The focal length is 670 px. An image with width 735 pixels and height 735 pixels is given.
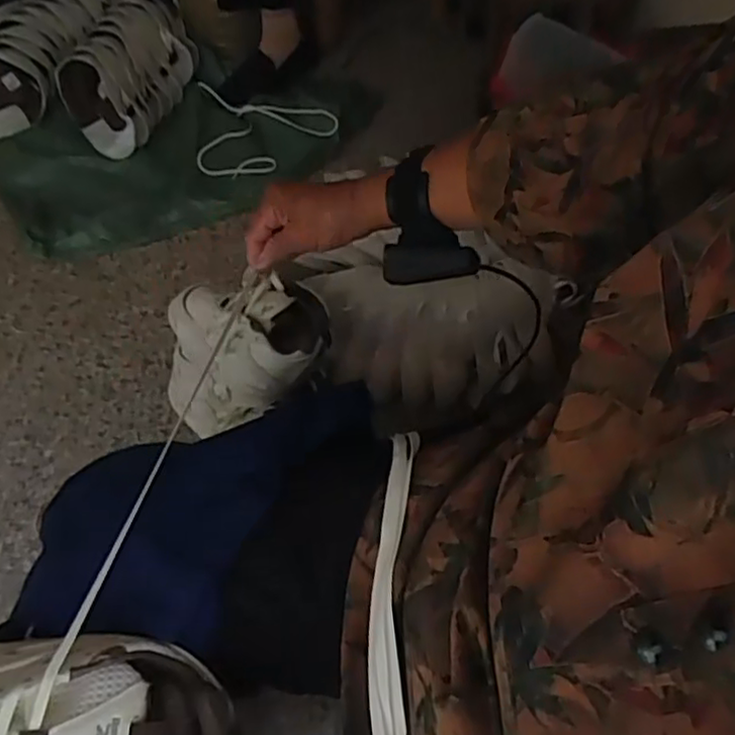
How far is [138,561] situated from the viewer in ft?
1.326

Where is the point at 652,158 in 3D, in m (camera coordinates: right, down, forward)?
(0.134, -0.098, 0.318)

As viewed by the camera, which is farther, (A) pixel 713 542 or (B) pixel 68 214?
(B) pixel 68 214

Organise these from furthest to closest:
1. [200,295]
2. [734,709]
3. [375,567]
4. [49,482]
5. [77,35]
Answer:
[77,35]
[49,482]
[200,295]
[375,567]
[734,709]

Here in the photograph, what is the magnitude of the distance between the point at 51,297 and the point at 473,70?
96.5 cm

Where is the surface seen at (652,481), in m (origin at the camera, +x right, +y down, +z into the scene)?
(0.096, 0.039, 0.229)

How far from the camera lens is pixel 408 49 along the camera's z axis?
135.7cm

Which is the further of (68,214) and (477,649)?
(68,214)

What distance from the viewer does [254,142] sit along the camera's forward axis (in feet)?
4.079

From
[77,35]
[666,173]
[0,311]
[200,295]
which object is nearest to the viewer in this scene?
[666,173]

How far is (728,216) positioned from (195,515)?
33.5 centimetres

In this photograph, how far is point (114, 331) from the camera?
3.482 ft

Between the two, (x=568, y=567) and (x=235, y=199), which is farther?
(x=235, y=199)

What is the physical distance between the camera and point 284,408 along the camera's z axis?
84.1 centimetres

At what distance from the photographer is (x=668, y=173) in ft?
1.000

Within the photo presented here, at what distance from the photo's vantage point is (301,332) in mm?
776

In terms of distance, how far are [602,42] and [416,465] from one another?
1.000 m

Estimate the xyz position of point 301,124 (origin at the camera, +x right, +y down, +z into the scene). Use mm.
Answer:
(-123, -452, 1243)

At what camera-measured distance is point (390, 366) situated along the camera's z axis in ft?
2.940

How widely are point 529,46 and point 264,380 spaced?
70.8cm

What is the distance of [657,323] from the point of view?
262 mm

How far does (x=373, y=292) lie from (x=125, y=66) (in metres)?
0.798

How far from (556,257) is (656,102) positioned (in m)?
0.134
